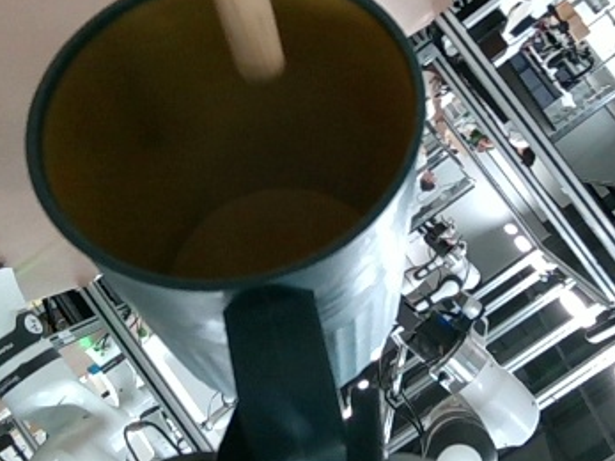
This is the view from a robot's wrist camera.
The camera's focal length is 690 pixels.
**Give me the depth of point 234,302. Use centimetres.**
12.3 cm.

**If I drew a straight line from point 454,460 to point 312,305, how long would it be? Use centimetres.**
102.0 cm.

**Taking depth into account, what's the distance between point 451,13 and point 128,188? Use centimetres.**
182.3 cm.

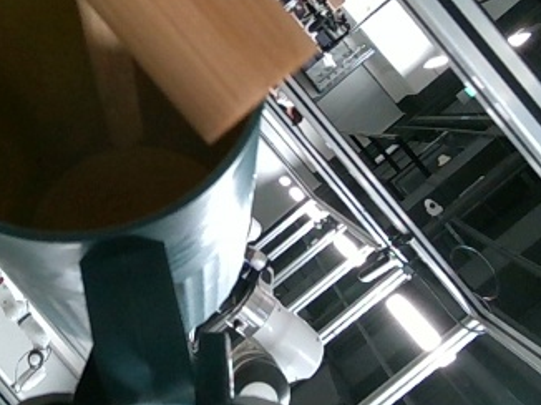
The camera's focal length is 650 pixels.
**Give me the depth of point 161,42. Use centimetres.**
9.8 cm.

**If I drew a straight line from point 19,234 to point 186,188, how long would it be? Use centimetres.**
9.9 cm.

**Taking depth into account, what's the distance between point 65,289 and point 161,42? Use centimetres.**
6.6 cm.

